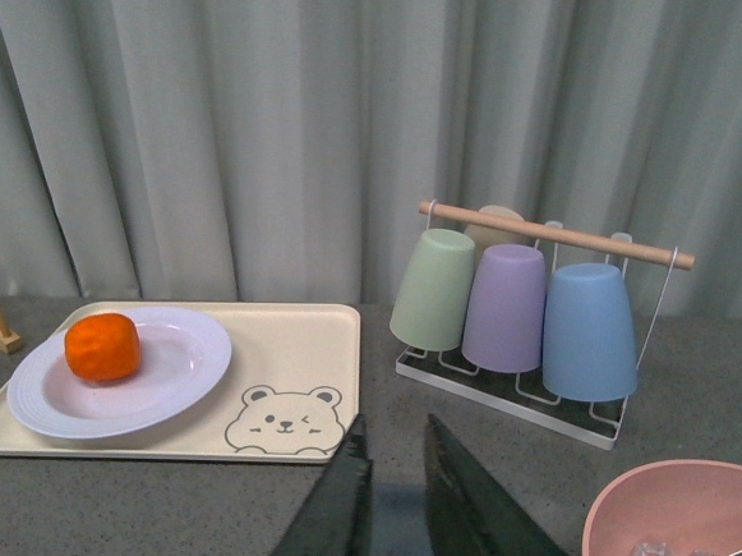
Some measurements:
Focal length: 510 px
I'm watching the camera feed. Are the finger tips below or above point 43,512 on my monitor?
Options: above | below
above
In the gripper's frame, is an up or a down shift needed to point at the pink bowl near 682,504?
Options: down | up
down
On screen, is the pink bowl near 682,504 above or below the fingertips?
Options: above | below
below
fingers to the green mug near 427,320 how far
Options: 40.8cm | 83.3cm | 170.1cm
40.8cm
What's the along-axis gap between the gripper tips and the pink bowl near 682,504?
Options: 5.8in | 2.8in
5.8in
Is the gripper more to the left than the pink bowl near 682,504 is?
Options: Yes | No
Yes
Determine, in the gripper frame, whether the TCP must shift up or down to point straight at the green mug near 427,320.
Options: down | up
down
